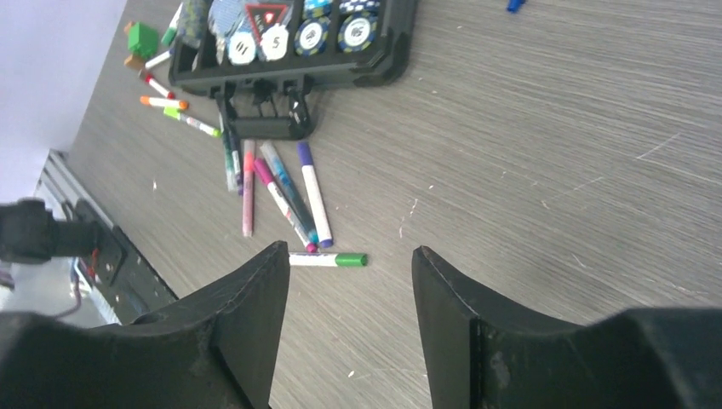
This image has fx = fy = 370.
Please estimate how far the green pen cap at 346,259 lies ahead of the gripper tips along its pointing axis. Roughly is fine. about 11 centimetres
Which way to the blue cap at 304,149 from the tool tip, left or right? left
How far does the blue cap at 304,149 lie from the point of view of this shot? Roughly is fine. about 41 centimetres
